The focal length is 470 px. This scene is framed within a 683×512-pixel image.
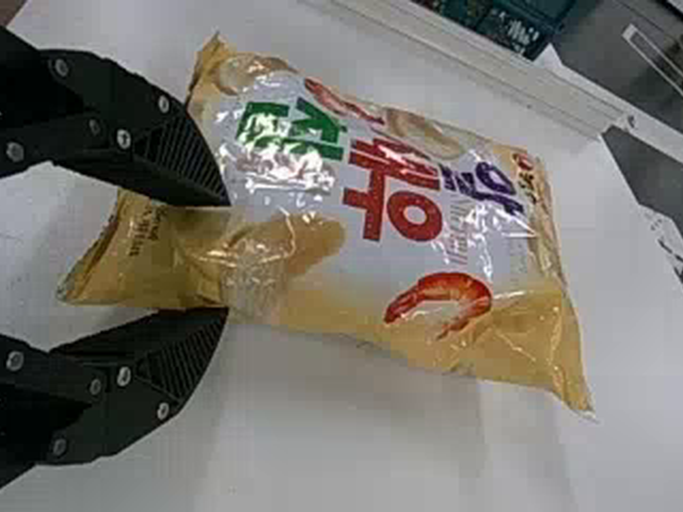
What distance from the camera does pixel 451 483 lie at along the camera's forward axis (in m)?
0.228

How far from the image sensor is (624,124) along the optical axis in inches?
125.16

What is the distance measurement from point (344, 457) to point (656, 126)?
431.9 cm

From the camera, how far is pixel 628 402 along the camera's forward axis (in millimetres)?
318

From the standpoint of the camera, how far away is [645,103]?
12.534 ft

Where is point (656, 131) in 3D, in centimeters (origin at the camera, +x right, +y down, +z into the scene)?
(248.8, -98.9, 348.0)

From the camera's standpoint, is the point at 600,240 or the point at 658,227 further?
the point at 658,227

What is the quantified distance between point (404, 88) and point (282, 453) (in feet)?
1.118

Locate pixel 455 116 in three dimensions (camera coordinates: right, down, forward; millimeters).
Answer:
(111, -136, 442)

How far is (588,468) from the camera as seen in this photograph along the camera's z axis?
0.269 meters

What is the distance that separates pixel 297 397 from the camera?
0.721ft

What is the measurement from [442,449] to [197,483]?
12.1 cm

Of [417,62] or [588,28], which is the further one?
[588,28]

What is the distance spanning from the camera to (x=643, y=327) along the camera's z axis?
380 millimetres

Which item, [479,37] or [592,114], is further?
[592,114]

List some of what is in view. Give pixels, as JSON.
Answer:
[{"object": "yellow bag", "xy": [372, 214]}]

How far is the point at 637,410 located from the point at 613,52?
16.886 feet

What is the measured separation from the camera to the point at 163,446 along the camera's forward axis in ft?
0.608
